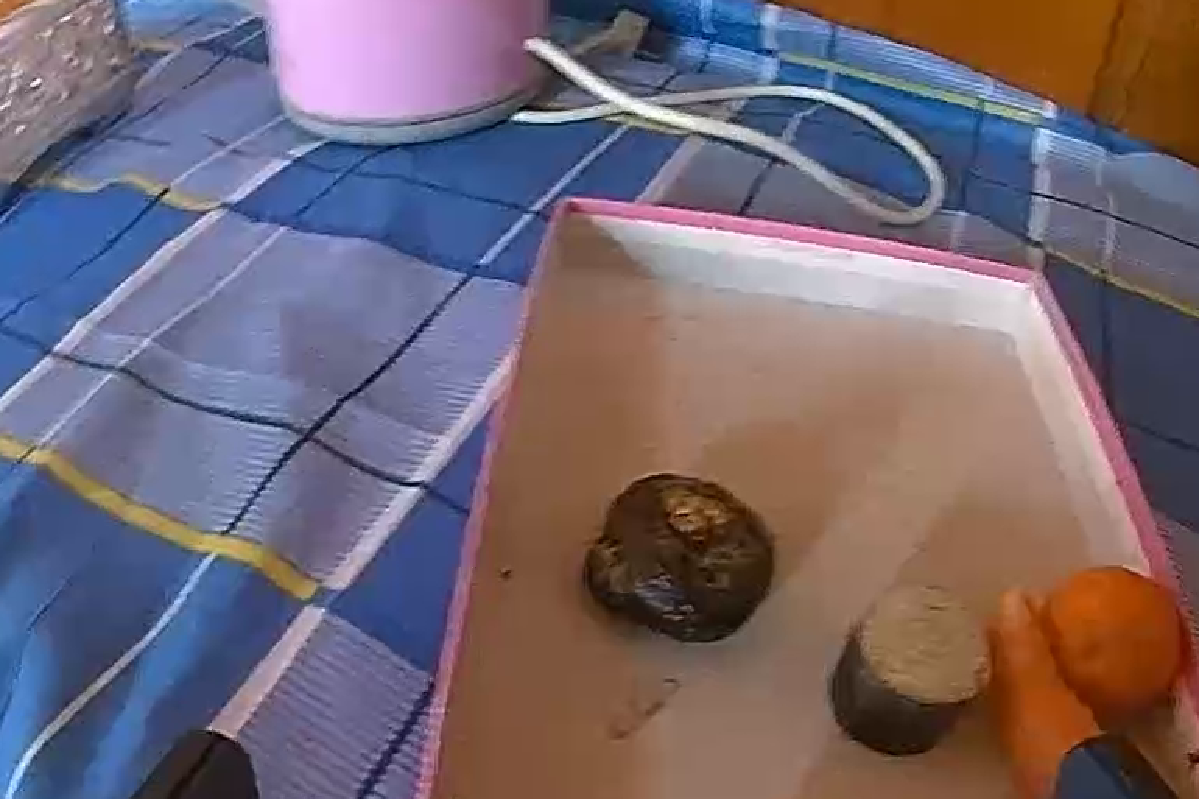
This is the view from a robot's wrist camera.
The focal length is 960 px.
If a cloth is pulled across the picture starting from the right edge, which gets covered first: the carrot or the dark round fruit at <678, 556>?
the carrot
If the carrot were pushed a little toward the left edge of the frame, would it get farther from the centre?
no
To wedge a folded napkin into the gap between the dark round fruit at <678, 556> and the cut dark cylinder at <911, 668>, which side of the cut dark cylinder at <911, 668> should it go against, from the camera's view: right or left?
left
